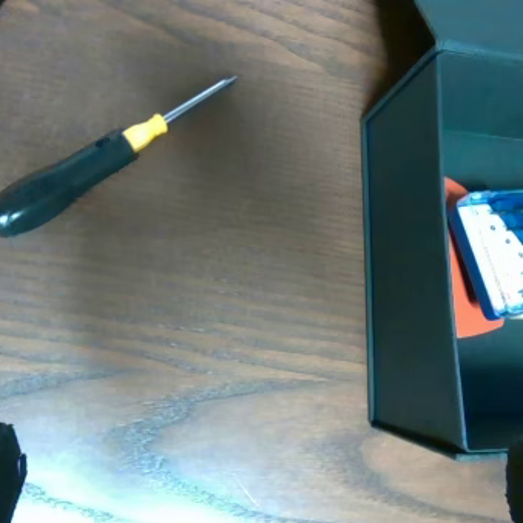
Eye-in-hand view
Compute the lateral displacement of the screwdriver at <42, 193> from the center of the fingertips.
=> left by 106 mm
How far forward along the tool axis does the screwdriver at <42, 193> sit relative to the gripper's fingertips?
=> approx. 159 mm
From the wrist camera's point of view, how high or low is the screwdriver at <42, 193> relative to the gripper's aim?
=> up by 5 mm
